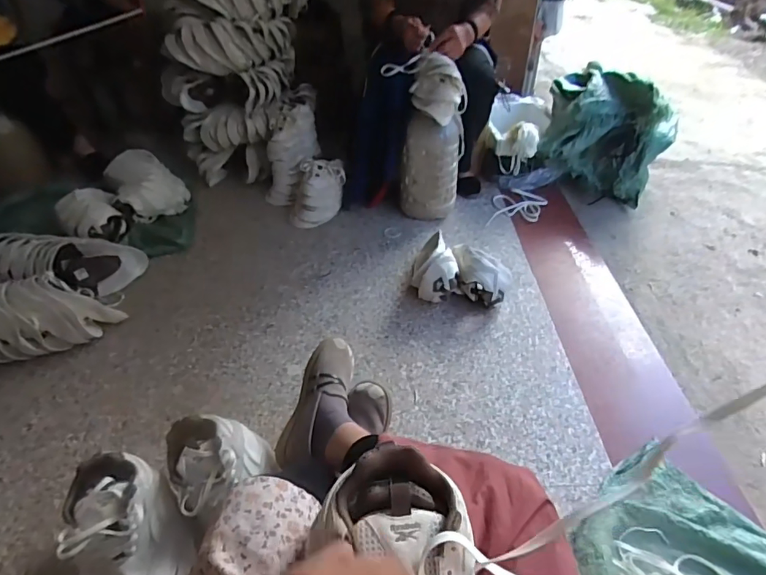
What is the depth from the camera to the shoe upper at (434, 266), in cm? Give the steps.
Opposite edges: (437, 230), (437, 303)
Actual size across the view ≈ 19.2 cm
Apparent size = 303 - 230 = 73 px
Focal length ≈ 470 px
Depth = focal length · actual size / apparent size = 470 · 19.2 / 73 = 123.6 cm
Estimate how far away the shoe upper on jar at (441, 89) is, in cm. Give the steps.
Opposite edges: (441, 54), (441, 126)
Actual size across the view ≈ 20.1 cm
Apparent size = 126 - 54 = 72 px
Depth = focal length · actual size / apparent size = 470 · 20.1 / 72 = 131.2 cm
